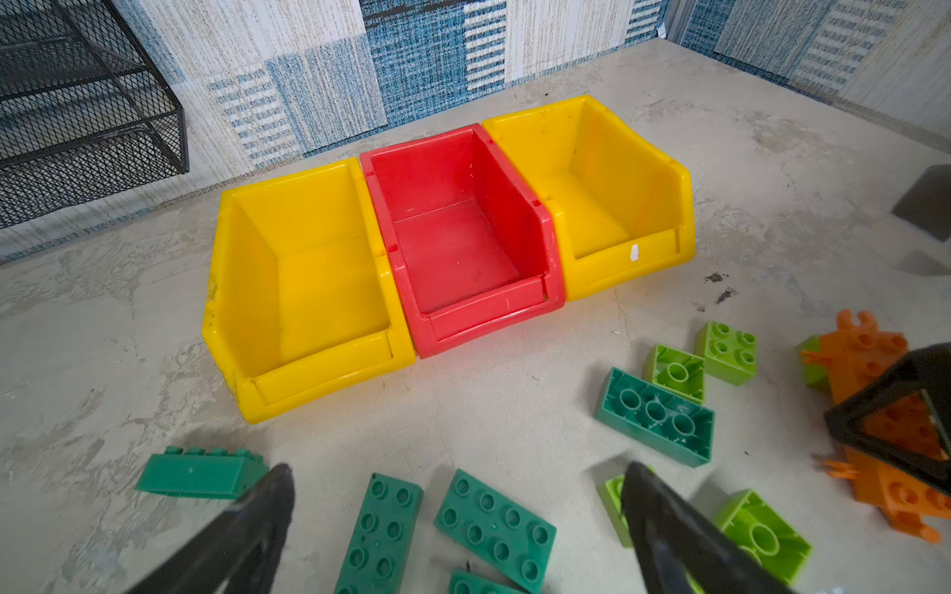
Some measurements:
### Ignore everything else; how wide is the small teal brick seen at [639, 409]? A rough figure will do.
0.04 metres

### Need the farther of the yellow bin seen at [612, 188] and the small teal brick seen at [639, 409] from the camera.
the yellow bin

